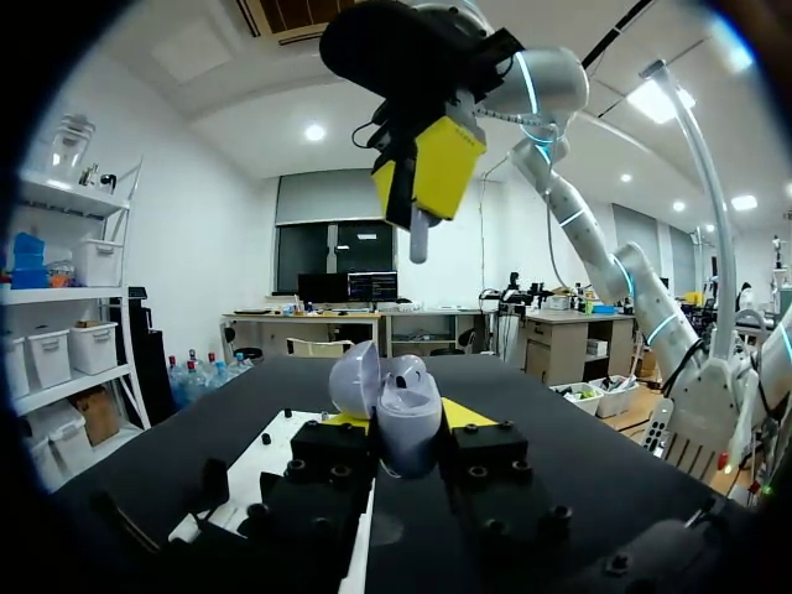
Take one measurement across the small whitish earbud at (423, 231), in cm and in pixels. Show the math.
True span ≈ 2.1 cm
Opposite edges: (422, 263), (425, 211)
Span in pixels = √((425 - 422)² + (263 - 211)²) = 52 px
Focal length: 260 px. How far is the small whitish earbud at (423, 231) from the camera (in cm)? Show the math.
Depth = focal length · true span / span in pixels = 260 · 2.1 / 52 = 10.5 cm
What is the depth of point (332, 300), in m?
2.77
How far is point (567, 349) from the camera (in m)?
1.62
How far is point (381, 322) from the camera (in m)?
2.65
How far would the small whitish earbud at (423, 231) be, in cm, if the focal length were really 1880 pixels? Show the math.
Depth = focal length · true span / span in pixels = 1880 · 2.1 / 52 = 75.9 cm
